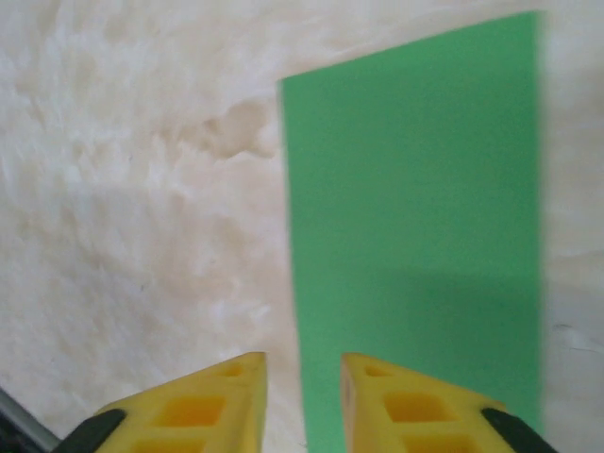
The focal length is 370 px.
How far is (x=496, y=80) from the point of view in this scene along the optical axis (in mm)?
121

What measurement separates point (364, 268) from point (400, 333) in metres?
0.030

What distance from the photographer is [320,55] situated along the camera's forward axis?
0.153 meters

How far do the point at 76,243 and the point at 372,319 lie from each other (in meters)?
0.238

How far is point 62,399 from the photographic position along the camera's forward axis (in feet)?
1.075

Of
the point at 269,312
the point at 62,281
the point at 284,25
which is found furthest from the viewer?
the point at 62,281

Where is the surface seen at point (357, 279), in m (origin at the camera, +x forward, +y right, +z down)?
(0.157, 0.023, 0.021)

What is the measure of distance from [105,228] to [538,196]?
254 mm

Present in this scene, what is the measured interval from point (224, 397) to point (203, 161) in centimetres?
14.9

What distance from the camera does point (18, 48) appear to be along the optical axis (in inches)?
11.39

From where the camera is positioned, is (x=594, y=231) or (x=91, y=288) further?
(x=91, y=288)

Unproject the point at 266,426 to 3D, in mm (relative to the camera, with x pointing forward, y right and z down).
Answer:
(197, -19, 104)

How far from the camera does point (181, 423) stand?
0.072 meters

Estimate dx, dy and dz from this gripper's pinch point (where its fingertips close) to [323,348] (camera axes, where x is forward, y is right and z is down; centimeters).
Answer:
(7.8, 0.9, 1.9)

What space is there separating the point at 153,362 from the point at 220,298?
0.281ft

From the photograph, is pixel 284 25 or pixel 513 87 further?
pixel 284 25

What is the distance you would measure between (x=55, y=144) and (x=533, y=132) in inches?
12.18

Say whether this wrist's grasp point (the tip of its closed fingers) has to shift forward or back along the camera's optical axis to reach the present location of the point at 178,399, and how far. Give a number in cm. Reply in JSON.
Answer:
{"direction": "back", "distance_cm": 2.3}

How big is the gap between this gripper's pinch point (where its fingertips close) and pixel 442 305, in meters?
0.070

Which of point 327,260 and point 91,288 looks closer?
point 327,260

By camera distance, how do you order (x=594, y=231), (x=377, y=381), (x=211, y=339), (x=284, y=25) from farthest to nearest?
(x=211, y=339)
(x=284, y=25)
(x=594, y=231)
(x=377, y=381)

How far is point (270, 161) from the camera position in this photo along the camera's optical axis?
0.569 feet

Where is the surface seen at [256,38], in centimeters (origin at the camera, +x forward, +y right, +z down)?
(16.9, -2.1, -8.8)

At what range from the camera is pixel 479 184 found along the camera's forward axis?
0.418ft

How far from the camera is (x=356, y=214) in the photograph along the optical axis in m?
0.154

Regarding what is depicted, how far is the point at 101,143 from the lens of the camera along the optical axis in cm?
24.6

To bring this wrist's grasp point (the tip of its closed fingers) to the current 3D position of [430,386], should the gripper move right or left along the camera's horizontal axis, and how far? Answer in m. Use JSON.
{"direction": "right", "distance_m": 0.024}
